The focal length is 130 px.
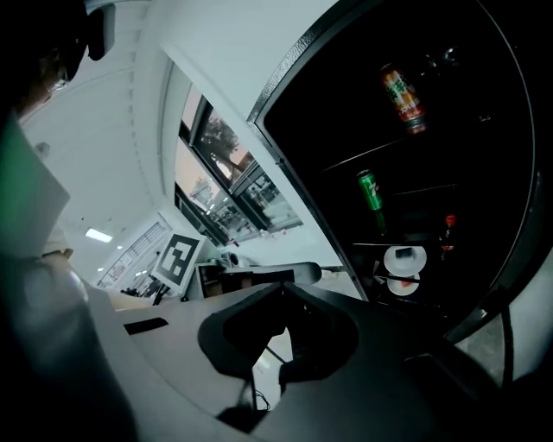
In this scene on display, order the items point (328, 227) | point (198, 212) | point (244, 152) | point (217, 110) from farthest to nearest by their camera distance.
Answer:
point (198, 212), point (244, 152), point (217, 110), point (328, 227)

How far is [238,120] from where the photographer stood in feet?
1.845

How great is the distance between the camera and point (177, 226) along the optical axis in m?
3.074

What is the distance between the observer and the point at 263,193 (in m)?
1.355

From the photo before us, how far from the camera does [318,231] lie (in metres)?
0.811

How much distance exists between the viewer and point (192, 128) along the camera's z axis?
3.482ft

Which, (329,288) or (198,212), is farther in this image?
(198,212)

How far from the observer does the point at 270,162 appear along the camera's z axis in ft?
2.134

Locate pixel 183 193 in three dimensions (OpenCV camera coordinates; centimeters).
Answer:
(-203.9, -54.6, 232.3)

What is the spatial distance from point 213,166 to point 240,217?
30.44 inches

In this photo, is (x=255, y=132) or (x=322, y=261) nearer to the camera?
(x=255, y=132)

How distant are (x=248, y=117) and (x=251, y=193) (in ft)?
4.131

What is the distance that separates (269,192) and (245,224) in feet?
2.610

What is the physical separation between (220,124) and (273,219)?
1.166m

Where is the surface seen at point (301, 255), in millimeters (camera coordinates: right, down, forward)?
(173, 300, 1089)

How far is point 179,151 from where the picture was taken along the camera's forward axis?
143.5 cm

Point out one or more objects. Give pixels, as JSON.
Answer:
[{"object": "small red-capped bottle", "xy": [449, 228]}]

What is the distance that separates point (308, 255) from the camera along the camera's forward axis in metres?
1.044
